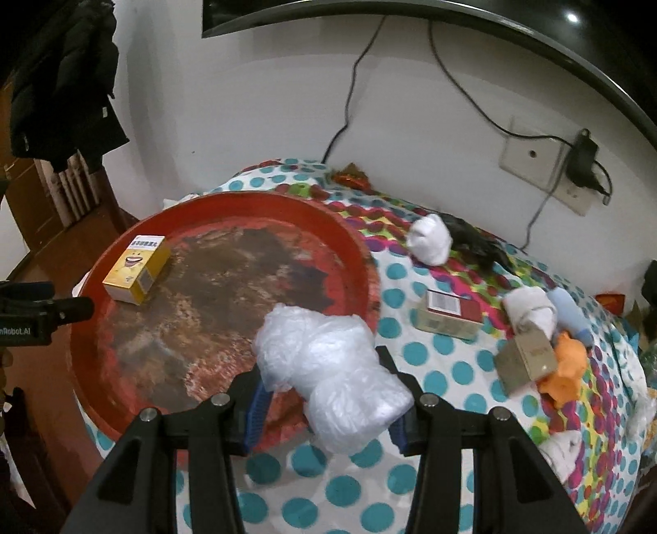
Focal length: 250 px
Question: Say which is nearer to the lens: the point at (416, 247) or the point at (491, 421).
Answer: The point at (491, 421)

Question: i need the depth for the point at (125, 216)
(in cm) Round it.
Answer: ~137cm

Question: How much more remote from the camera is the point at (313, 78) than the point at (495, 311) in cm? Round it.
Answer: ~8cm

